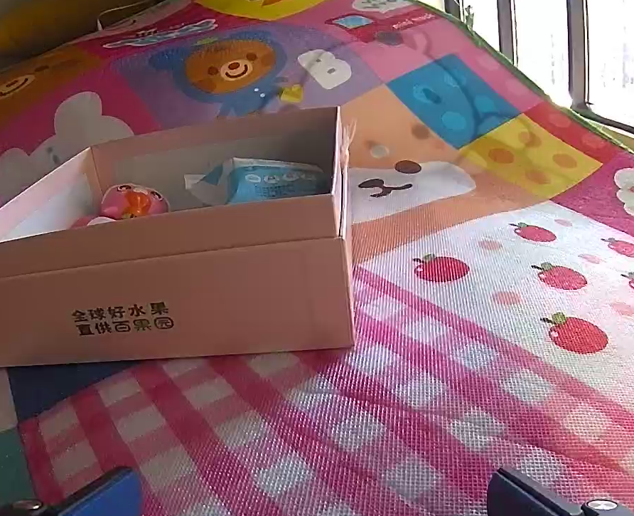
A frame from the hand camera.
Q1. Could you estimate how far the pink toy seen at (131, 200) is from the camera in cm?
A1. approx. 34.2 cm

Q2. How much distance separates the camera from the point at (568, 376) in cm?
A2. approx. 18.8 cm

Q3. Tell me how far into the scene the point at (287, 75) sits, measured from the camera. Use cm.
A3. approx. 47.8 cm

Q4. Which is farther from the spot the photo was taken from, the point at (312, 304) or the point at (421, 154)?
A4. the point at (421, 154)

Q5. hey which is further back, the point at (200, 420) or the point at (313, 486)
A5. the point at (200, 420)

